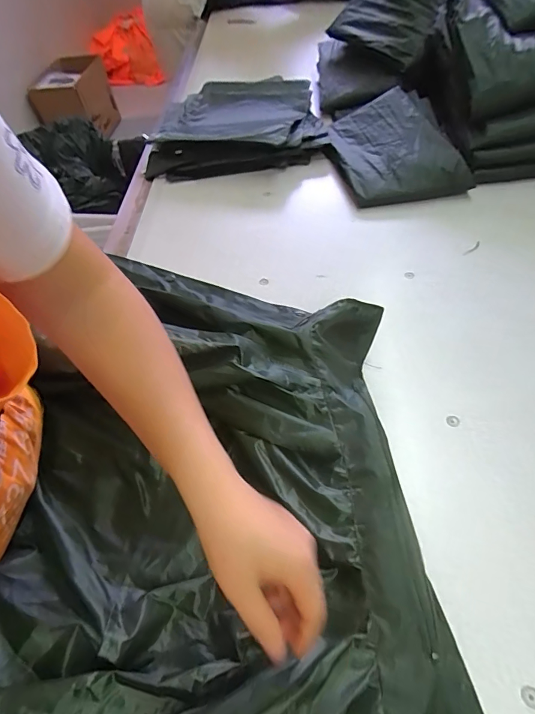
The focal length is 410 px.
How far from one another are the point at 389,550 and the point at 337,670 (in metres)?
0.10

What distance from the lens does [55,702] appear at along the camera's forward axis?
30.0 centimetres

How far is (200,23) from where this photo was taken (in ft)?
4.67

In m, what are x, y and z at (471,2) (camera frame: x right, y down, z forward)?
(0.400, -0.697, 0.801)

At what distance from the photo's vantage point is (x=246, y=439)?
1.426ft

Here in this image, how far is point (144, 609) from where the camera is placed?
35.3 cm

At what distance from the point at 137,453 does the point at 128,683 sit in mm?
206

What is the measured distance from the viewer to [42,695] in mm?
300

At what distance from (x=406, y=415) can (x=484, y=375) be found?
0.11 m

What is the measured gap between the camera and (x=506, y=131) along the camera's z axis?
707mm

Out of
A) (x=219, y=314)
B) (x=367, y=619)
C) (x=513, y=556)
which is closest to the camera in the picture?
(x=367, y=619)

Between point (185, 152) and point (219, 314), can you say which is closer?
point (219, 314)

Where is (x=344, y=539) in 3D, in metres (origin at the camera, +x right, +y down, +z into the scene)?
(0.069, 0.164, 0.367)

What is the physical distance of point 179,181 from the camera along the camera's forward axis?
828 mm

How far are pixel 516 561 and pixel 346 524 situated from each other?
16.0 centimetres

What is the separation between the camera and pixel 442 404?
481 mm

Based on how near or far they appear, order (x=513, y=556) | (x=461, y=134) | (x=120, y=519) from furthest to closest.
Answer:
(x=461, y=134) > (x=120, y=519) > (x=513, y=556)

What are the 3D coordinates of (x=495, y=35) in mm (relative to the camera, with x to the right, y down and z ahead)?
(413, -583, 739)

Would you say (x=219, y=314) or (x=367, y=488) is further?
(x=219, y=314)

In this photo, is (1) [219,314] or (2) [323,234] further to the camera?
(2) [323,234]

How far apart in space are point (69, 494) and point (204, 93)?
950 millimetres

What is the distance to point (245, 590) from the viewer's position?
0.27m

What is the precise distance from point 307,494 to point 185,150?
0.71 meters
